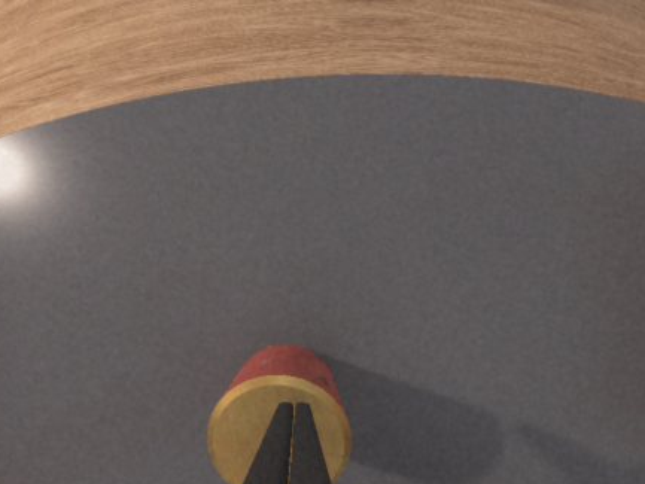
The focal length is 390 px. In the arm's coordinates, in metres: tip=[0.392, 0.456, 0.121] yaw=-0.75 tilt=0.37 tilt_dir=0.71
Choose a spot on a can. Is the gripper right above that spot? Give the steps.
Can: at (259, 402)
Spot straight below the gripper: (295, 391)
Offset right in the image ≈ -0.017 m
Offset up in the image ≈ -0.006 m
Image right, in the arm's axes = (cos(yaw), sin(yaw)) = (cos(-0.75), sin(-0.75)) = (0.732, -0.682)
Image up, in the arm's axes = (-sin(yaw), cos(yaw)) = (0.682, 0.732)
Move = offset right · image right + offset up · image up = -0.017 · (0.732, -0.682) + (-0.006) · (0.682, 0.732) = (-0.017, 0.007) m
Goal = tip + move = (0.392, 0.456) + (-0.017, 0.007) = (0.375, 0.463) m
Distance to move = √((-0.017)² + 0.007²) = 0.018 m
Lined up (within 0.02 m)? 0.018 < 0.02, so yes
